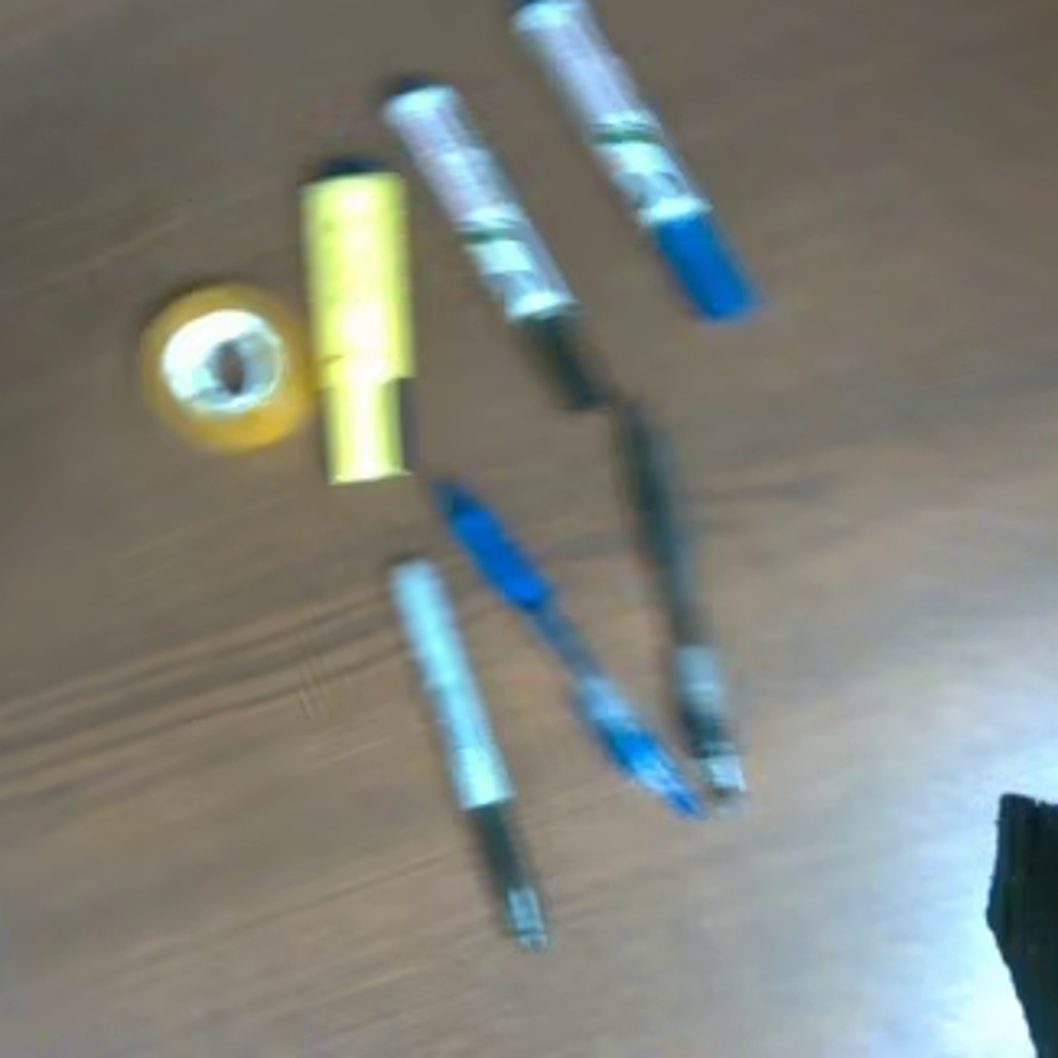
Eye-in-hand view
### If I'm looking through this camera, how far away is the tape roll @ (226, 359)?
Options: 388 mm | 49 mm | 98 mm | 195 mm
388 mm

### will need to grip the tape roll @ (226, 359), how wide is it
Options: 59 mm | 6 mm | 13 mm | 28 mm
59 mm

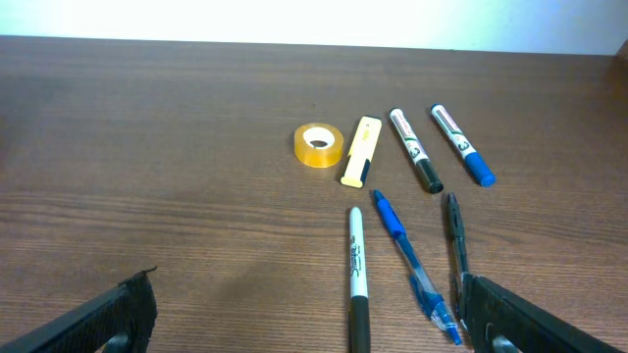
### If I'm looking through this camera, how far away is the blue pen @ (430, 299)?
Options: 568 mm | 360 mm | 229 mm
229 mm

